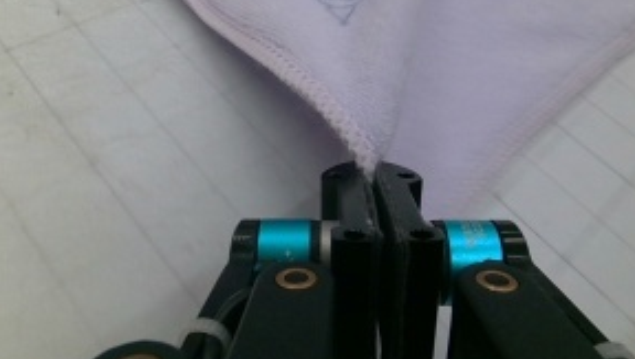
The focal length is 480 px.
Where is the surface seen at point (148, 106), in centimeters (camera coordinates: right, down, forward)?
(-4.7, -2.0, 13.3)

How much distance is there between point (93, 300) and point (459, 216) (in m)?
0.085

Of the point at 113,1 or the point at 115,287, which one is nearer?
the point at 115,287

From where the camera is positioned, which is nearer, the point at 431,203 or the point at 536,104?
the point at 431,203

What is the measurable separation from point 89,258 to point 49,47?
69 millimetres

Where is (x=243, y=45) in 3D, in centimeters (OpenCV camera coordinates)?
(-2.0, -3.7, 13.1)

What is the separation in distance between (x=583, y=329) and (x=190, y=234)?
8.3 cm

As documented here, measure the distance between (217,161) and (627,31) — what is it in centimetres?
16.8

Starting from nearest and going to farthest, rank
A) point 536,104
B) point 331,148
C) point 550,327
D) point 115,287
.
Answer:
1. point 550,327
2. point 115,287
3. point 331,148
4. point 536,104

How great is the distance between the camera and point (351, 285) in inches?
3.07

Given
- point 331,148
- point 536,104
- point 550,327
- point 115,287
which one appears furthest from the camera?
point 536,104

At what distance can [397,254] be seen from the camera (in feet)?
0.252

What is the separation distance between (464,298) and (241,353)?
3.3 centimetres

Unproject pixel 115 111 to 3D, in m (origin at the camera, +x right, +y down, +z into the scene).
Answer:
(-0.055, -0.019, 0.130)

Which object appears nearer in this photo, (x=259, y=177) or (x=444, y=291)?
(x=444, y=291)

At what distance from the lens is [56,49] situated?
13.8cm

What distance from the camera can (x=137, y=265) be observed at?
0.355 ft

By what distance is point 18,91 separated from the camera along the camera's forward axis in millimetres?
128

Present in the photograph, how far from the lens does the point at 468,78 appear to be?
0.506 feet

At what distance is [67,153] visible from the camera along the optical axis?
121mm

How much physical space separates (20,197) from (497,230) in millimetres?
105

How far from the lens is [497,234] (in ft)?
0.262

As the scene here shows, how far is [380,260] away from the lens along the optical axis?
83 mm
